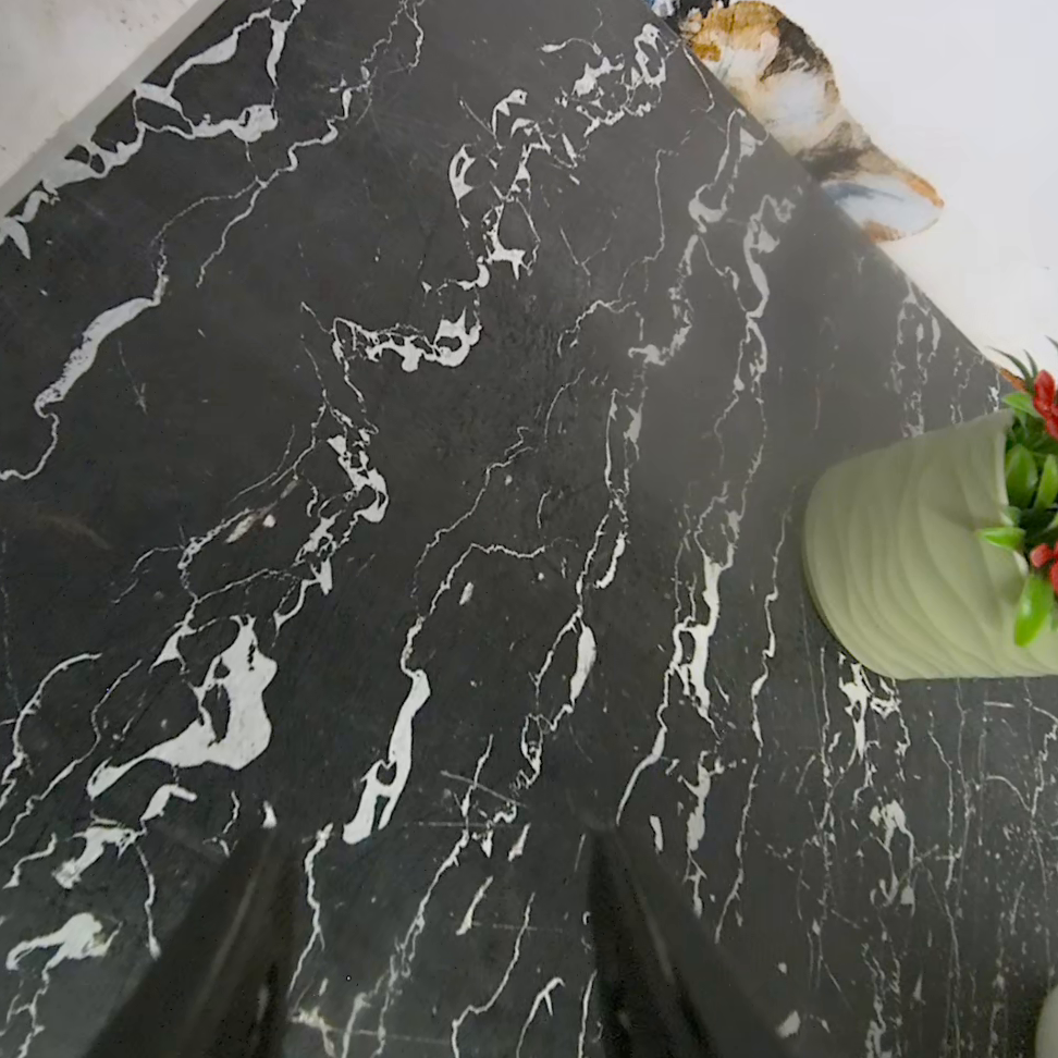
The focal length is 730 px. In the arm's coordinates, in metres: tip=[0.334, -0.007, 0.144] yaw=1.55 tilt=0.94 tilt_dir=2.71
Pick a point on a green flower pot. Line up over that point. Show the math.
Green flower pot: at (919, 591)
Spot straight below the gripper: (451, 864)
Error right in the image ≈ 0.255 m
Error up in the image ≈ 0.068 m
Image right, in the arm's axes = (cos(yaw), sin(yaw)) = (cos(1.55), sin(1.55)) = (0.021, 1.000)
Image up, in the arm's axes = (-sin(yaw), cos(yaw)) = (-1.000, 0.021)
Move = error right · image right + error up · image up = 0.255 · (0.021, 1.000) + 0.068 · (-1.000, 0.021) = (-0.063, 0.256) m
Target = tip + move = (0.334, -0.007) + (-0.063, 0.256) = (0.271, 0.249) m
Length of the move = √((-0.063)² + 0.256²) = 0.264 m
Lined up before moving (within 0.02 m)? 0.264 ≥ 0.02, so no
